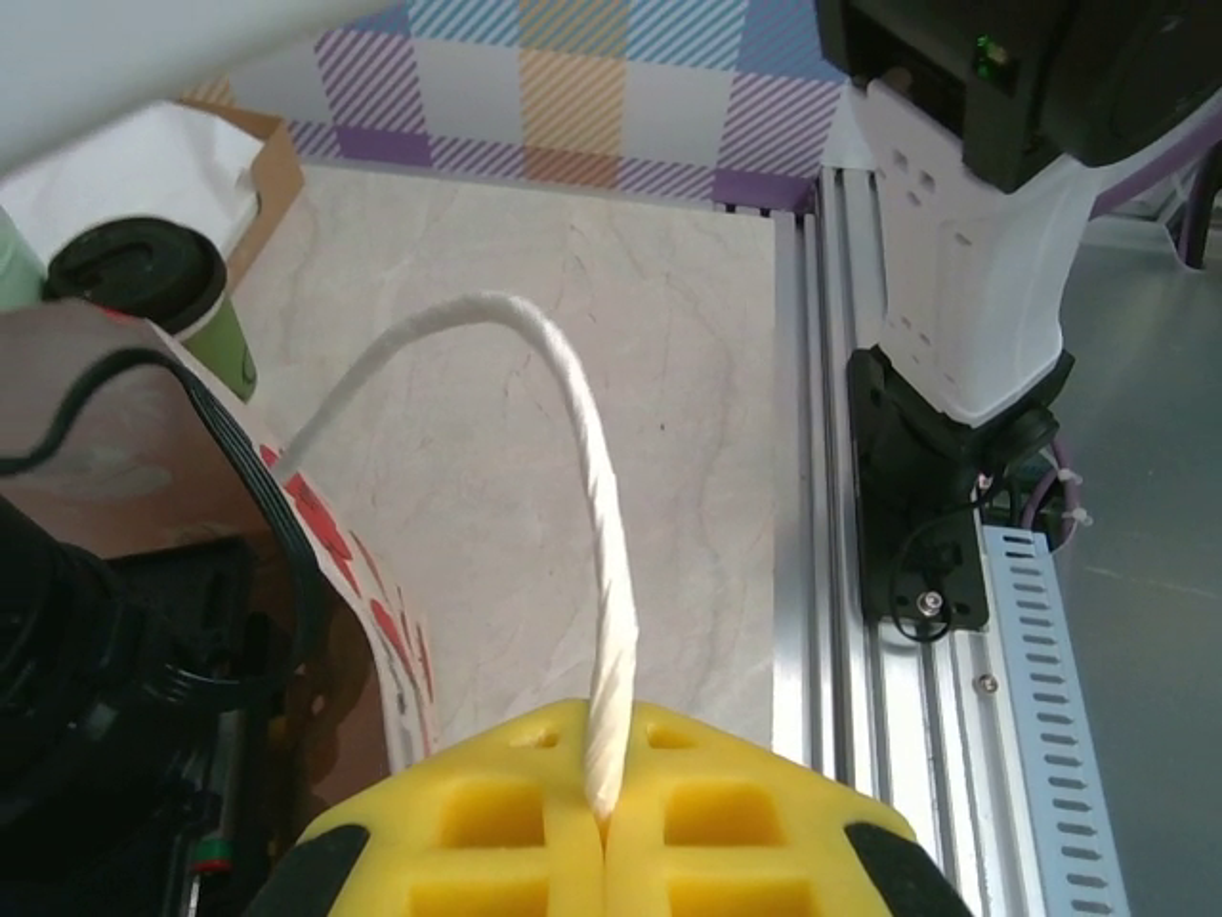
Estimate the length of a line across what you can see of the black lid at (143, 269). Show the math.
Actual size ≈ 8.2 cm
Endpoints: (65, 248), (221, 291)
Size in pixels = √((221 - 65)² + (291 - 248)²) = 162 px
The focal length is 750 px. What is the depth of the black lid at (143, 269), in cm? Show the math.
Distance from the camera = focal length × actual size / size in pixels = 750 × 8.2 / 162 = 38.0 cm
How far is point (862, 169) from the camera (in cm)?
65.6
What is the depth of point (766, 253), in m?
0.595
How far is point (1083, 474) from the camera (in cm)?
49.2
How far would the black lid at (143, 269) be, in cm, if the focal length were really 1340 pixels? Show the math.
Distance from the camera = focal length × actual size / size in pixels = 1340 × 8.2 / 162 = 67.8 cm
